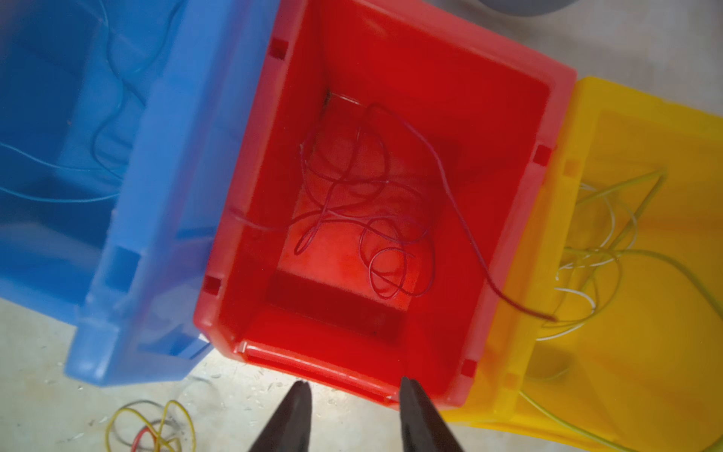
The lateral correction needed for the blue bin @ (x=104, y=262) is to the left.
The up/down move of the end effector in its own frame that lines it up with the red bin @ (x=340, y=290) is 23 millimeters down.
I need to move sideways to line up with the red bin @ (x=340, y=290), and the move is 13 millimeters to the left.
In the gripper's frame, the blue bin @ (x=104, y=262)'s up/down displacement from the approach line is 54 millimeters up.
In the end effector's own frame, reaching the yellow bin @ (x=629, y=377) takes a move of 163 millimeters to the right, 48 millimeters down and 41 millimeters forward.
